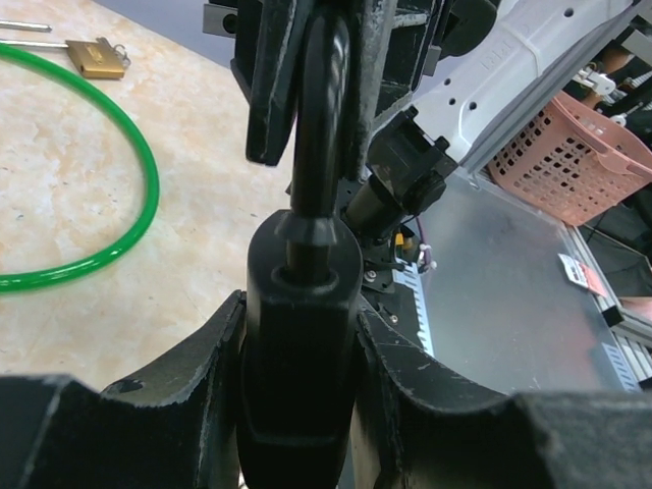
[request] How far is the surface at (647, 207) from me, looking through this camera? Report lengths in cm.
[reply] The surface at (647, 207) sits about 327.6 cm away.
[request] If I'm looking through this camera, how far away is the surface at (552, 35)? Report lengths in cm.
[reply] 39.2 cm.
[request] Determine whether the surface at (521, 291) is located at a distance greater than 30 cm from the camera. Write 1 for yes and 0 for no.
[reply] 1
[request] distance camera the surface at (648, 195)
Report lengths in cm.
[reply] It's 345.8 cm away.
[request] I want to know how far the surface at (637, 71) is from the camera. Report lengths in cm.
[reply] It's 118.4 cm away.
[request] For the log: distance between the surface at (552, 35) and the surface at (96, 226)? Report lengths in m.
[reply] Around 0.427 m.
